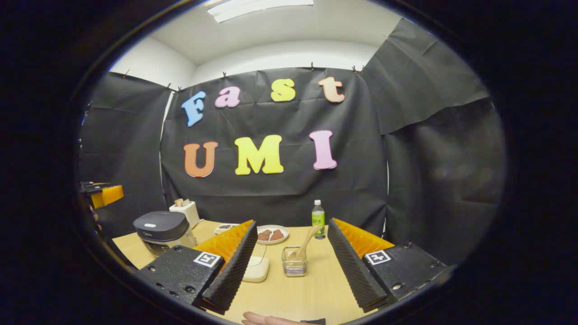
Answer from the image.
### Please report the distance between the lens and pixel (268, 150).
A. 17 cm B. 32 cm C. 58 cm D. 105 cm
D. 105 cm

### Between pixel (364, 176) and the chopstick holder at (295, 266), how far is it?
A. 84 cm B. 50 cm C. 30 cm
A. 84 cm

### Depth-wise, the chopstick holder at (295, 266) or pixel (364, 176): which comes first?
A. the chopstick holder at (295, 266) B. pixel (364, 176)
A. the chopstick holder at (295, 266)

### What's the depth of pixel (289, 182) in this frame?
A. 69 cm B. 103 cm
B. 103 cm

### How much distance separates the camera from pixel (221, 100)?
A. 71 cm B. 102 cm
B. 102 cm

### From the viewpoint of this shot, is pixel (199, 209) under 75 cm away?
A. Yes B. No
B. No

